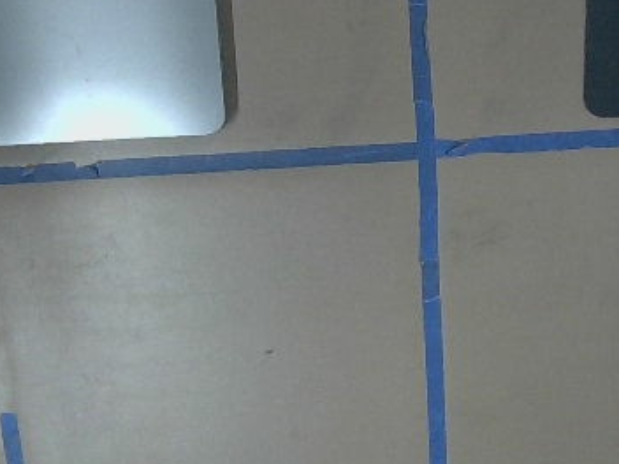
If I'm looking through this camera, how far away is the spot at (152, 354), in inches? 18.5in
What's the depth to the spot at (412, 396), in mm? 468mm
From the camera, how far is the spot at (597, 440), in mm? 468mm
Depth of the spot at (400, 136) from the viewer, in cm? 43.8cm
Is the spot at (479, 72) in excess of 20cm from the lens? yes
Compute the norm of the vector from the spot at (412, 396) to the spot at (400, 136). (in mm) 150mm
